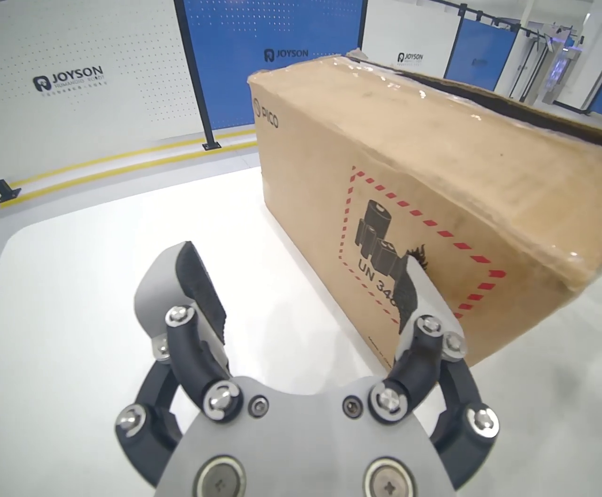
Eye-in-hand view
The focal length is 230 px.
Prompt: How far is the point at [177, 223] from where the picture was taken?
Response: 314 mm.

Prompt: Which object has the greater depth, the point at [224, 124] or the point at [211, 322]?
Response: The point at [224, 124].

Prompt: Is the point at [535, 182] nearer the camera than the point at [227, 96], or is it the reverse?
Response: The point at [535, 182].

Prompt: Work out which of the point at [545, 216] and the point at [396, 184] is closer to the camera.
Response: The point at [545, 216].

Prompt: I'm wondering how far the point at [227, 96] is from the point at [396, 184].
Response: 2117 mm.

